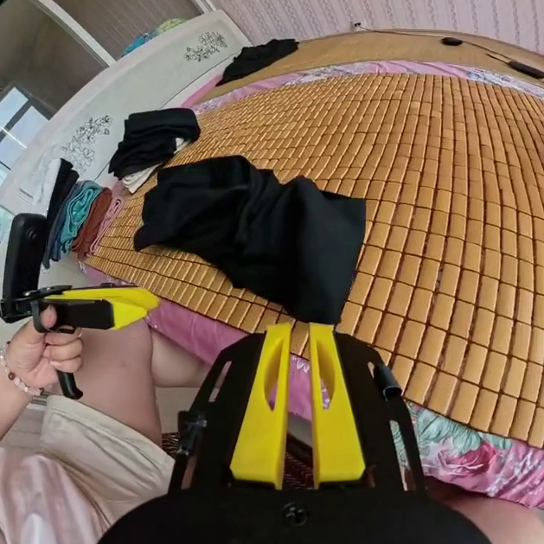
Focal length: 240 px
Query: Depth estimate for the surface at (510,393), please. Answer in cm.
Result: 12.4 centimeters
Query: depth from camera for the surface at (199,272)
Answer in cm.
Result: 37.0 centimeters
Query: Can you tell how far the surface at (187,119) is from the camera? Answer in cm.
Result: 71.1 centimeters
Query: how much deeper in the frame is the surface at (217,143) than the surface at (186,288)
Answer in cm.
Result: 25.8 centimeters
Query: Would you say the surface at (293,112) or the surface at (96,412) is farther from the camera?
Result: the surface at (293,112)
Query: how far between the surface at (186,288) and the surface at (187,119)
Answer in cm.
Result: 64.4 centimeters
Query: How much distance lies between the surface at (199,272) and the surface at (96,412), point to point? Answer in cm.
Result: 25.1 centimeters
